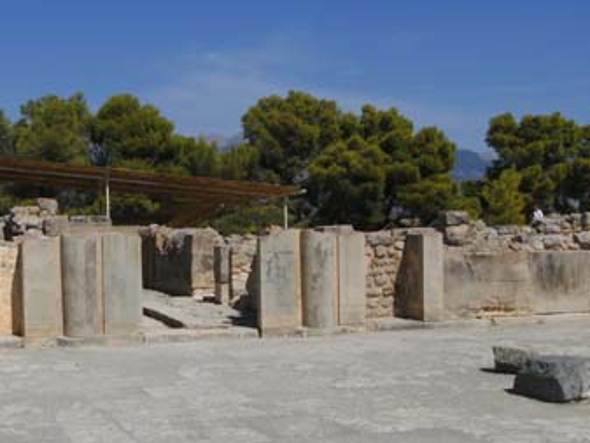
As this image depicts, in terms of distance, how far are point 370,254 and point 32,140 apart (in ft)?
95.1

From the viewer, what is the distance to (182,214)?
111ft

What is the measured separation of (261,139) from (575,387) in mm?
36417

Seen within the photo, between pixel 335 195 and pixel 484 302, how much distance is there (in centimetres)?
2617

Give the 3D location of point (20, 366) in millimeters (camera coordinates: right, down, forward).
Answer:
(-2886, 1526, 9020)

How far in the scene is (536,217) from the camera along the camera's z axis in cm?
1595

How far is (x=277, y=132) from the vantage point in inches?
1699

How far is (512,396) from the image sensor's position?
24.4 ft

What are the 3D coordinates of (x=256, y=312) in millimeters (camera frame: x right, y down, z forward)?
(-583, 1376, 13342)

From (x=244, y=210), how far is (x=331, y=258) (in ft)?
88.4

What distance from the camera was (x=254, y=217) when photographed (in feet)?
125

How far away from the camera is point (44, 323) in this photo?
1081 centimetres

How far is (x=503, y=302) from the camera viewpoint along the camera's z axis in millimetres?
13457

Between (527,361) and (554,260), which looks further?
(554,260)

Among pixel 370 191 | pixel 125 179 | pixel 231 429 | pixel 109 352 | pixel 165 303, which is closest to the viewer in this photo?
pixel 231 429

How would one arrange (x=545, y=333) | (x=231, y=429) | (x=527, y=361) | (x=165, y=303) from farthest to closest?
(x=165, y=303) > (x=545, y=333) > (x=527, y=361) > (x=231, y=429)

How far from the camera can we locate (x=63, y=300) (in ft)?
35.8

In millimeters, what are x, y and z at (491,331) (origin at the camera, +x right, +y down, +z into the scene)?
(2649, 1506, 12304)

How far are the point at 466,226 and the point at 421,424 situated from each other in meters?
8.43

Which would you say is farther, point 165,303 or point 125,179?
point 125,179

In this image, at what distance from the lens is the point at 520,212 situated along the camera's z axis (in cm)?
3721

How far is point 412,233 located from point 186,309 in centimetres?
422
